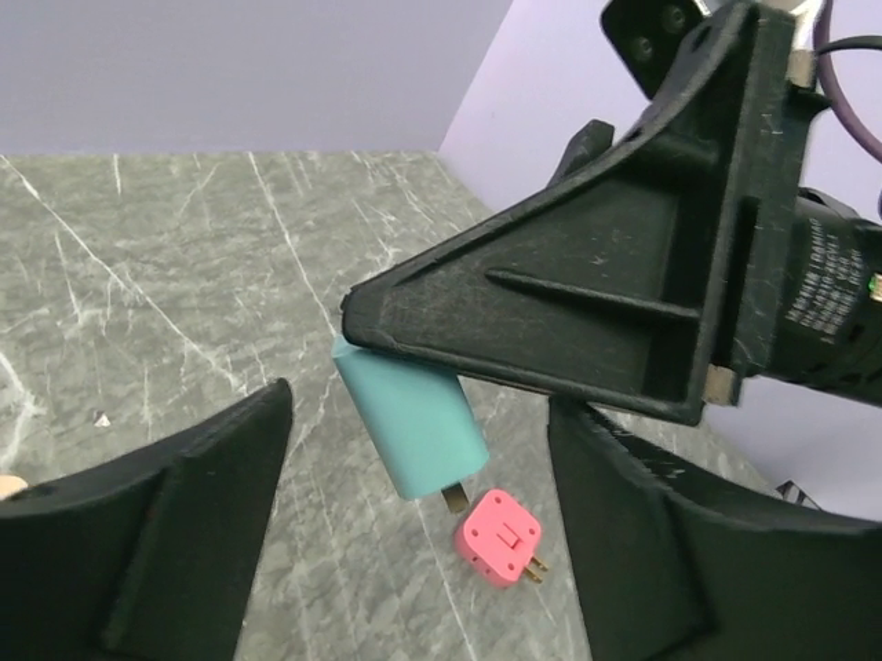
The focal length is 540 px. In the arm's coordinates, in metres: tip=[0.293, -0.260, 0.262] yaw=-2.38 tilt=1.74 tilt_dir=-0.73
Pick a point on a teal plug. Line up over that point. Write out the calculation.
Teal plug: pixel (411, 427)
Where the gripper would land: (417, 398)
Offset right in the image ≈ -0.004 m
Offset up in the image ≈ -0.017 m
Image right, in the arm's axes = (cos(yaw), sin(yaw)) = (cos(-2.38), sin(-2.38)) = (-0.724, -0.690)
Image up, in the arm's axes = (-sin(yaw), cos(yaw)) = (0.690, -0.724)
Move = offset right · image right + offset up · image up = -0.004 · (-0.724, -0.690) + (-0.017) · (0.690, -0.724) = (-0.009, 0.015) m
New position = tip + move = (0.293, -0.260) + (-0.009, 0.015) = (0.284, -0.245) m
Distance to move = √((-0.009)² + 0.015²) = 0.017 m
Lined up before moving (within 0.02 m)? 0.017 < 0.02, so yes
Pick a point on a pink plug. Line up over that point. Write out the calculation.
Pink plug: pixel (502, 536)
Where the gripper would land: (417, 398)
Offset right in the image ≈ 0.167 m
Offset up in the image ≈ 0.114 m (measured parallel to the ground, though from here the point appears below the landing spot)
Image right, in the arm's axes = (cos(yaw), sin(yaw)) = (cos(-2.38), sin(-2.38)) = (-0.724, -0.690)
Image up, in the arm's axes = (-sin(yaw), cos(yaw)) = (0.690, -0.724)
Move = offset right · image right + offset up · image up = 0.167 · (-0.724, -0.690) + 0.114 · (0.690, -0.724) = (-0.042, -0.198) m
New position = tip + move = (0.293, -0.260) + (-0.042, -0.198) = (0.251, -0.458) m
Distance to move = √((-0.042)² + (-0.198)²) = 0.202 m
Lined up before moving (within 0.02 m)? 0.202 ≥ 0.02, so no
